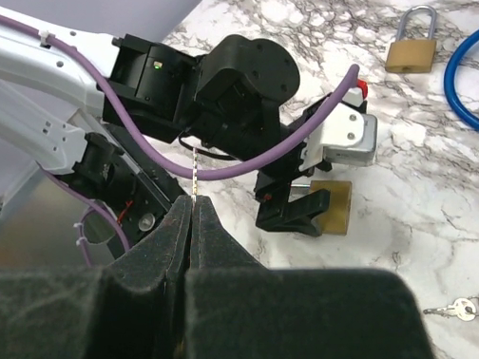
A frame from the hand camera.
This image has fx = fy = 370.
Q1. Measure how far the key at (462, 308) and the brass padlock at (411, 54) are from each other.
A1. about 31.9cm

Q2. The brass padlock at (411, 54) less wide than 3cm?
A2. no

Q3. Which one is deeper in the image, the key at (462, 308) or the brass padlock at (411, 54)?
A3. the brass padlock

